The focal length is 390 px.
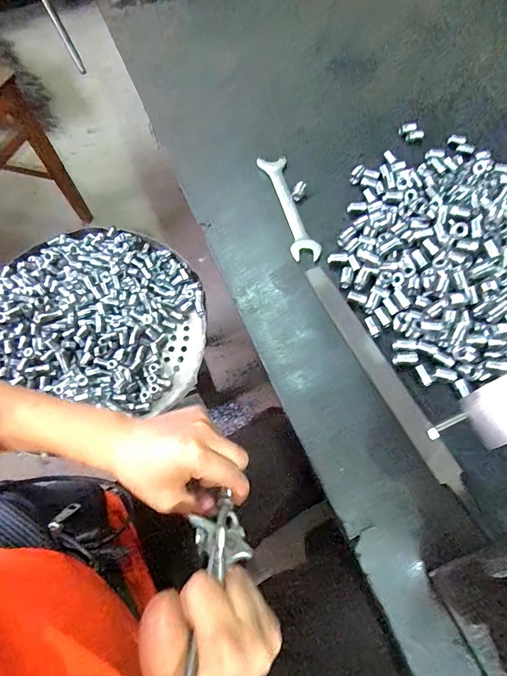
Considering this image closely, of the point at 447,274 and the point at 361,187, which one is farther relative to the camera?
the point at 361,187

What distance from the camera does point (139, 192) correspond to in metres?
1.381

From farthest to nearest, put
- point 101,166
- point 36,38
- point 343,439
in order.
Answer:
point 36,38 → point 101,166 → point 343,439

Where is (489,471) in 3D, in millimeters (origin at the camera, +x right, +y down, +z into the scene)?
(205, 116, 340)

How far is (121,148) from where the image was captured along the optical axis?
1420mm

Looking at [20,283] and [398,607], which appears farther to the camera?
[20,283]

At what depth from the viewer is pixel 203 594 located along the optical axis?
0.773 ft

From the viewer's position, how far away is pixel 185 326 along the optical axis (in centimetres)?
66.5

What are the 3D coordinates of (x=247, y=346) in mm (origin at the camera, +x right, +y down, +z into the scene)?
(-17, 24, 1057)

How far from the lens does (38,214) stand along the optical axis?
137.9cm

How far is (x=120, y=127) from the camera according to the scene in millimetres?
1437

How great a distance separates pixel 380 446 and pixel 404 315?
0.445 feet

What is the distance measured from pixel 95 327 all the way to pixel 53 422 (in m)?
0.337

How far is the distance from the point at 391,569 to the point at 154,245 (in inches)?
23.65

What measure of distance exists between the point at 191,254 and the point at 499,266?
924mm

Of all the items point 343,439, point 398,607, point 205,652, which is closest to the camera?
point 205,652

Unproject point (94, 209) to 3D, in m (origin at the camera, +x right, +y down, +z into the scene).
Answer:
(-0.578, -0.468, 1.423)

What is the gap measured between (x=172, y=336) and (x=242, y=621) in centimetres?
47.6

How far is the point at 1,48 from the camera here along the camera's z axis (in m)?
1.546

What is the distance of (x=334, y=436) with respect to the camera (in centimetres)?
37.8

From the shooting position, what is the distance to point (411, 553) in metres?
0.324

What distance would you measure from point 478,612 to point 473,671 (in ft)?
0.128

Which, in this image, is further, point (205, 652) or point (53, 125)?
point (53, 125)
